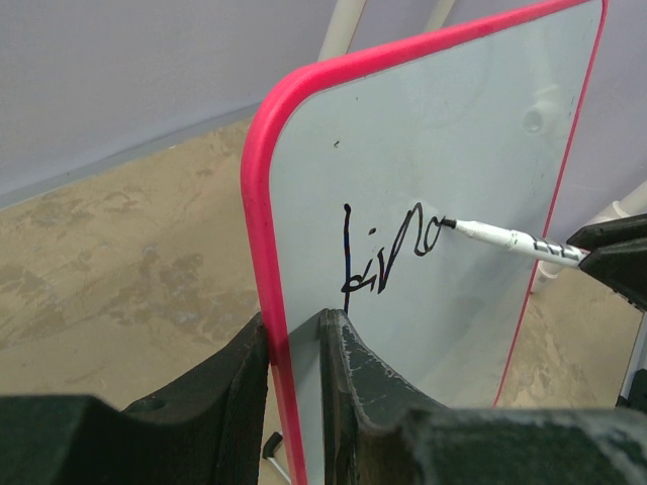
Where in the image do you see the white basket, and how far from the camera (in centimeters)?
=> I can't see the white basket here.
